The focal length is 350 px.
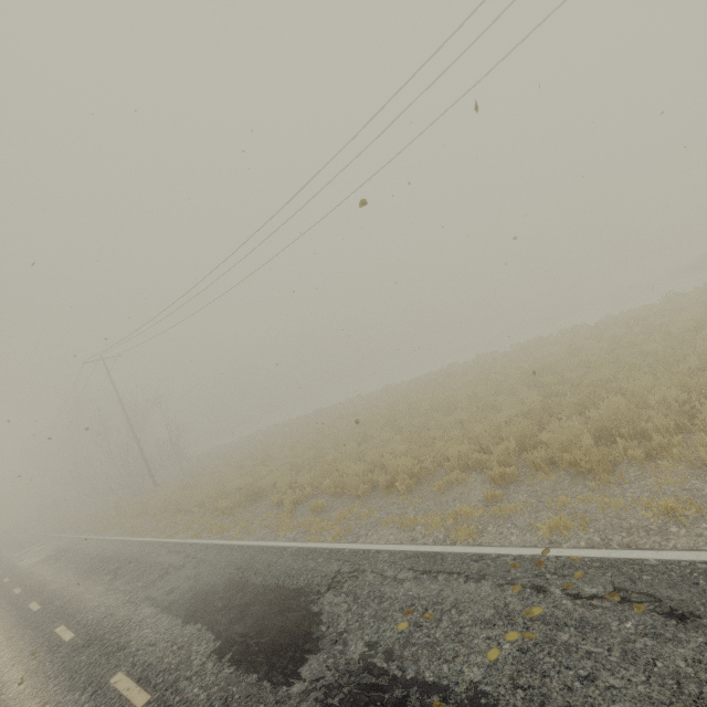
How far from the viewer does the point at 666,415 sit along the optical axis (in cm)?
704

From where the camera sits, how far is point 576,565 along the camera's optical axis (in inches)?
175

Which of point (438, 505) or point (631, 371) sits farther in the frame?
point (631, 371)

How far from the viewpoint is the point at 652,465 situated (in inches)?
236

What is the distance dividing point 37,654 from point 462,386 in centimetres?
1643

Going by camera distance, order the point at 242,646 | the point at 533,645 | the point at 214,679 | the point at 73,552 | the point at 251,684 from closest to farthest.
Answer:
the point at 533,645 < the point at 251,684 < the point at 214,679 < the point at 242,646 < the point at 73,552

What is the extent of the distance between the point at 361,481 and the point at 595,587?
6.79m

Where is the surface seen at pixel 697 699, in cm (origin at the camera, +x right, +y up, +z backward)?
(261, -263, -268)

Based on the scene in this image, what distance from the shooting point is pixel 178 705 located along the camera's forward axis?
15.7 ft

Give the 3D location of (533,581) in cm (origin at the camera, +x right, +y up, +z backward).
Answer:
(225, -286, -443)

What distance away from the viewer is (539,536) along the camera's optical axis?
539cm

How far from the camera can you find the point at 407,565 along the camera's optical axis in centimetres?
582

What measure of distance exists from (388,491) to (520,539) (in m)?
4.32

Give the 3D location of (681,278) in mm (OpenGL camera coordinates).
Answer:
(22903, 5214, -24719)

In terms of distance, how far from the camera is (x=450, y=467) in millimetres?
9023

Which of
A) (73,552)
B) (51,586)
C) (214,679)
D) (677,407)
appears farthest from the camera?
(73,552)

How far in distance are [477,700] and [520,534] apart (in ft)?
9.28

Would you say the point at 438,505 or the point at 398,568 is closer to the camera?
the point at 398,568

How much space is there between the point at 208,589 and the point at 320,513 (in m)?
3.26

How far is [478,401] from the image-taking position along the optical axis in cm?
1359

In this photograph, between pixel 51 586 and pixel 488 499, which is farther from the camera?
pixel 51 586

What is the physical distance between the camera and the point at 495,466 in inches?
301
